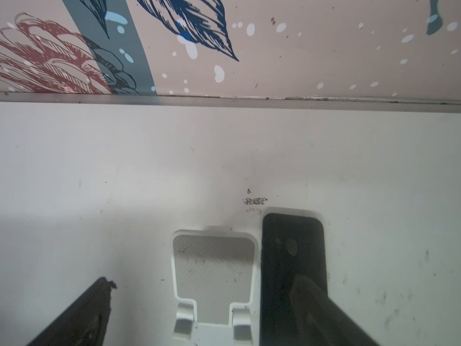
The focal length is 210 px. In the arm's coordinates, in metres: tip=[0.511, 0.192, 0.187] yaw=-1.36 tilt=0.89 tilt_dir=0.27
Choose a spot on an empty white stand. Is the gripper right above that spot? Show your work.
Empty white stand: pixel (213, 268)
Where the gripper would land: (207, 279)
Gap right in the image: about 0.005 m
Gap up in the image: about 0.007 m
Image right, in the arm's axes = (cos(yaw), sin(yaw)) = (cos(-1.36), sin(-1.36)) = (0.209, -0.978)
Image up, in the arm's axes = (-sin(yaw), cos(yaw)) = (0.978, 0.209)
Move = gap right * image right + gap up * image up = 0.005 * (0.209, -0.978) + 0.007 * (0.978, 0.209) = (0.008, -0.003) m
Target = tip + move = (0.511, 0.192) + (0.008, -0.003) = (0.519, 0.189) m
Length of the move = sqrt(0.008^2 + (-0.003)^2) = 0.009 m
Lined up (within 0.02 m)? 0.009 < 0.02, so yes
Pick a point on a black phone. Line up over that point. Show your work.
Black phone: pixel (292, 259)
Where the gripper would land: (207, 279)
Gap right in the image: about 0.095 m
Gap up in the image: about 0.017 m
Image right, in the arm's axes = (cos(yaw), sin(yaw)) = (cos(-1.36), sin(-1.36)) = (0.209, -0.978)
Image up, in the arm's axes = (-sin(yaw), cos(yaw)) = (0.978, 0.209)
Move = gap right * image right + gap up * image up = 0.095 * (0.209, -0.978) + 0.017 * (0.978, 0.209) = (0.036, -0.089) m
Target = tip + move = (0.511, 0.192) + (0.036, -0.089) = (0.547, 0.103) m
Length of the move = sqrt(0.036^2 + (-0.089)^2) = 0.096 m
Lined up already (within 0.02 m)? 0.096 >= 0.02, so no
